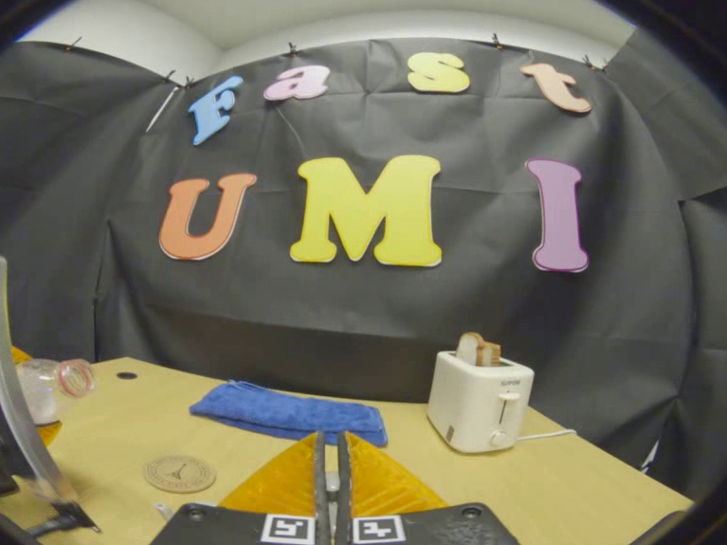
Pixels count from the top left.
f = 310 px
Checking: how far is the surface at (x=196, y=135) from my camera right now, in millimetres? Roughly 912 millimetres from the viewpoint.
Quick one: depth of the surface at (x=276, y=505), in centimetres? About 6.6 centimetres.
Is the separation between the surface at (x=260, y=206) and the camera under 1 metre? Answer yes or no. Yes.
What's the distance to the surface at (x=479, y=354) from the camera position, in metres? It's 0.494 metres away.
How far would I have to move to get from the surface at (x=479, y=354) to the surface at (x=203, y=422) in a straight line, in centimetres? approx 51.4 centimetres
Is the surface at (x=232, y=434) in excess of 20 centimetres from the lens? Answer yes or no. Yes.
